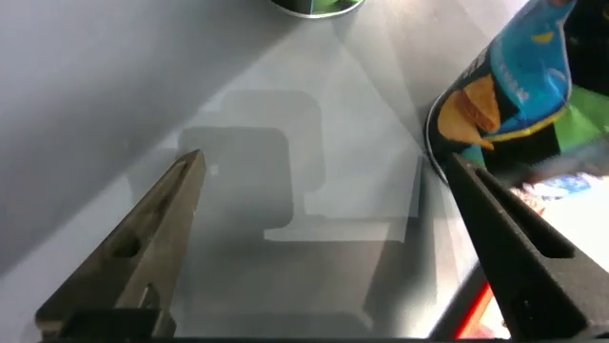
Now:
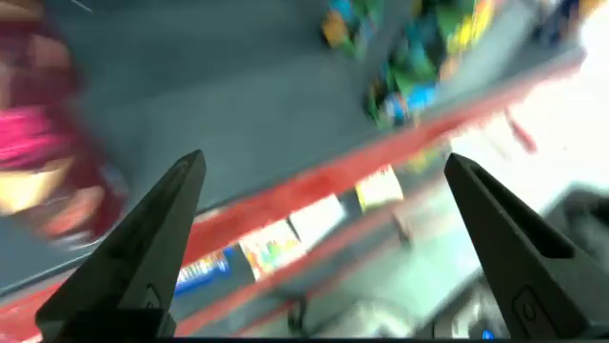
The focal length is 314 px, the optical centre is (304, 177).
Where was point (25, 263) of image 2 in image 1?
out of view
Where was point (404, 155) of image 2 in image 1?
hidden
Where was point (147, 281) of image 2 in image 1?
on the gripper
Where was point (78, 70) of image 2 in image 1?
out of view
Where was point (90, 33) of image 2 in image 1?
out of view
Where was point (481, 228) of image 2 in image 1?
on the gripper
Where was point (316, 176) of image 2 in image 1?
out of view
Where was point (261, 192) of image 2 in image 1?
out of view
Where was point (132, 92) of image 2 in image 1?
out of view
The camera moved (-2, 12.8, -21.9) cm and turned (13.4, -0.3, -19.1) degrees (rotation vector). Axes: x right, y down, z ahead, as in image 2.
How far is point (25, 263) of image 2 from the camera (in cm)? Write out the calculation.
Match in image 1: out of view, so can't triangulate
Depth ≈ 22.1 cm
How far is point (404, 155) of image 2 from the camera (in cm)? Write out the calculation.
Match in image 1: hidden, so can't triangulate
Depth ≈ 37.1 cm
